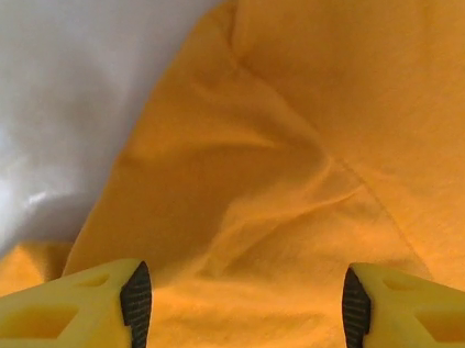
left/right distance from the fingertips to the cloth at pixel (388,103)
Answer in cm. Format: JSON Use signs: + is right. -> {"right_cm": 4.1}
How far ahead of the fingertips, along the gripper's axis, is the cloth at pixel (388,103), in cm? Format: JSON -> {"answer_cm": 4.7}
